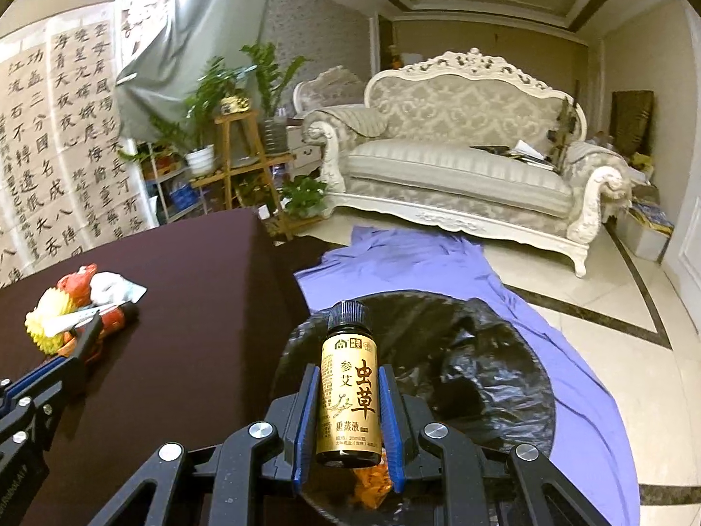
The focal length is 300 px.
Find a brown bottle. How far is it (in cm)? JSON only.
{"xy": [348, 430], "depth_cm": 9.6}
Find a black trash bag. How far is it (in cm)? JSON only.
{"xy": [453, 353], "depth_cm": 34.1}
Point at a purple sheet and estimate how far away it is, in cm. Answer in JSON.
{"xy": [388, 265], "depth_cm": 140.6}
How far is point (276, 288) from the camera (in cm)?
38.0
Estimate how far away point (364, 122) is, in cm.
168.3
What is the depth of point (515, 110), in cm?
146.2
